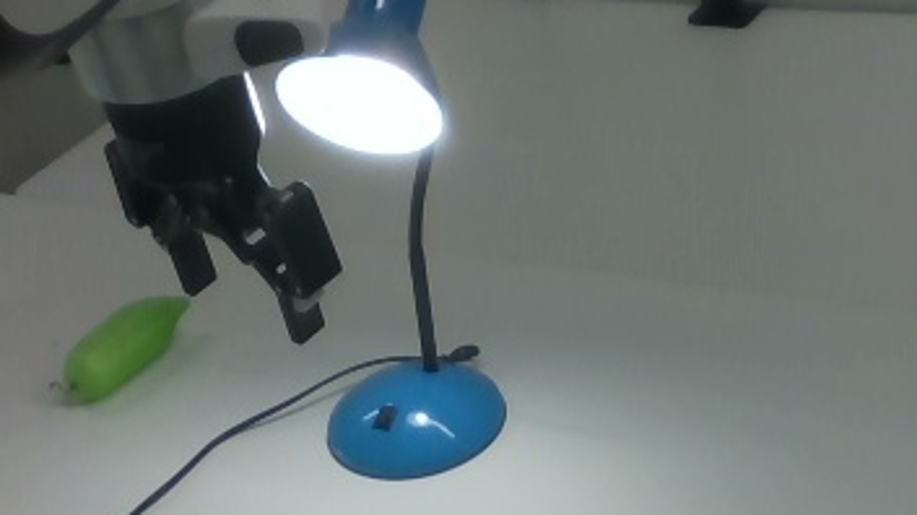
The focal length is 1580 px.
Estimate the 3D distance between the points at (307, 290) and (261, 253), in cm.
3.5
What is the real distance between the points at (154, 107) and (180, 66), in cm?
3.7
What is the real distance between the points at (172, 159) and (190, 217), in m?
0.072
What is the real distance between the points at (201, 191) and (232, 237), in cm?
3.1
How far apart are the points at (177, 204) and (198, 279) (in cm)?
8.8
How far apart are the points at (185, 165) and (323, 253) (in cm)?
8.6
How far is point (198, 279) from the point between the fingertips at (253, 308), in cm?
4.4
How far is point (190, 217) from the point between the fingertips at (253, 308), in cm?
7.3
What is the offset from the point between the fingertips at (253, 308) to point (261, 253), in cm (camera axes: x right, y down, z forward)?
1.7, -2.8, -6.9
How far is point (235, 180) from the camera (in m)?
0.824
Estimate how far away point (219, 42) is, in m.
0.767
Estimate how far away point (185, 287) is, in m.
0.931
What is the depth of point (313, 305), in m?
0.872
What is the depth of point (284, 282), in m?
0.852
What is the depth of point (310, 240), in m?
0.833
